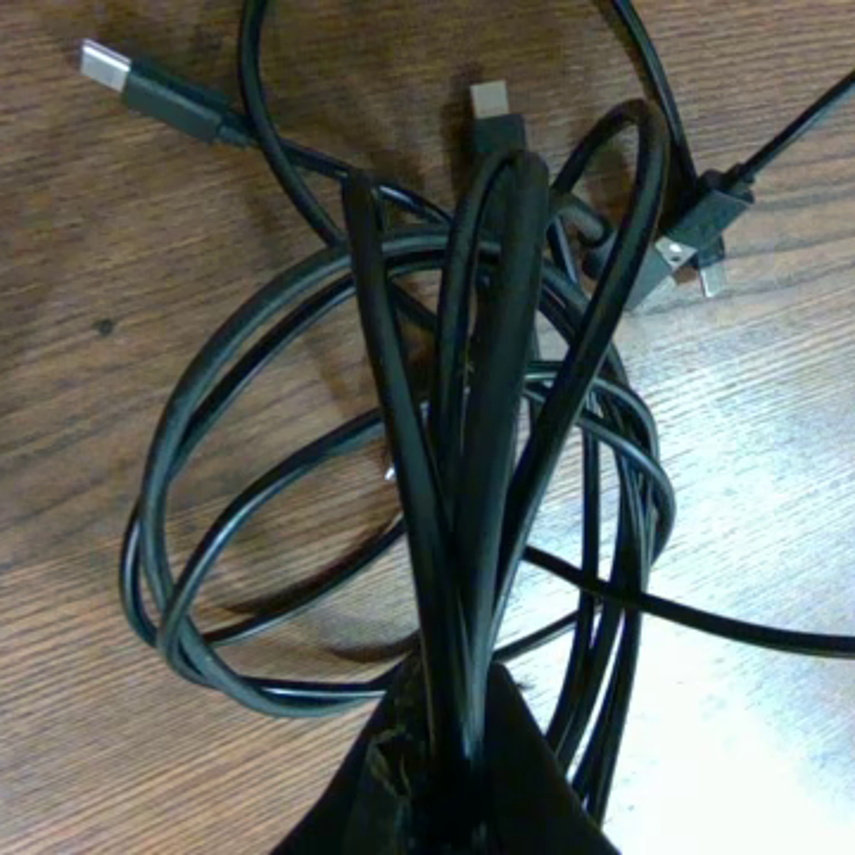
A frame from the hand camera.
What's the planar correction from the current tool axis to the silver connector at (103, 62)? left by 5.9 centimetres, up by 7.1 centimetres
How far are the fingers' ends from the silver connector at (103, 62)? approximately 11.4 centimetres
